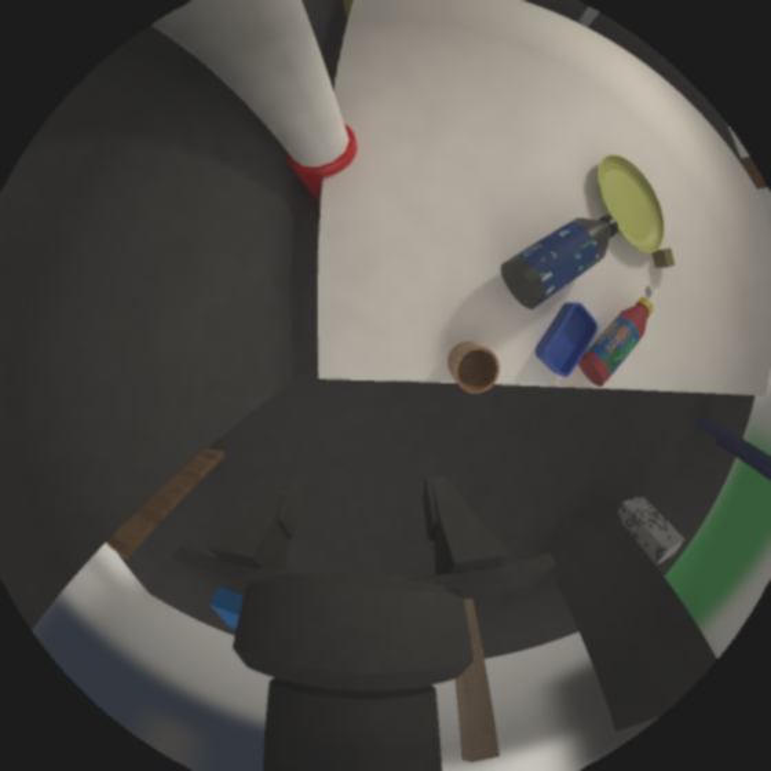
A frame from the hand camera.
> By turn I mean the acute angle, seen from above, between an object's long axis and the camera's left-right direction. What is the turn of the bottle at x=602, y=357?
44 degrees.
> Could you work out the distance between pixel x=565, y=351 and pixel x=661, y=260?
27.0 centimetres.
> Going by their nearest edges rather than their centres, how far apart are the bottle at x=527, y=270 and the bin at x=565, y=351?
2.8 centimetres.
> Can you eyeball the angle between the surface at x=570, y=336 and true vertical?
89 degrees.
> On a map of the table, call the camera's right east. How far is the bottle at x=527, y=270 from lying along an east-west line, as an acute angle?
36 degrees.
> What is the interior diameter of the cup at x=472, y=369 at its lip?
4.5 centimetres.
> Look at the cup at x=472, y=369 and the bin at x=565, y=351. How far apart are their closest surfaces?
6.9 centimetres.
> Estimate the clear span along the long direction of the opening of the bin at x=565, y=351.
8.5 centimetres.
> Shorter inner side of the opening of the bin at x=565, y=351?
4.8 centimetres.
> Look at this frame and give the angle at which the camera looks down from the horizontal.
74 degrees.
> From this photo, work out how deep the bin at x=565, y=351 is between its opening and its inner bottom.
2.1 centimetres.
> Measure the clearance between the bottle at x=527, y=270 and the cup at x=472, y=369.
7.1 centimetres.
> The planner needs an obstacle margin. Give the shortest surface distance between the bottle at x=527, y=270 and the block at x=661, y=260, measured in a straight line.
13.2 centimetres.
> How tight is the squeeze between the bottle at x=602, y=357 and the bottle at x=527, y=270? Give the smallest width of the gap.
8.6 centimetres.
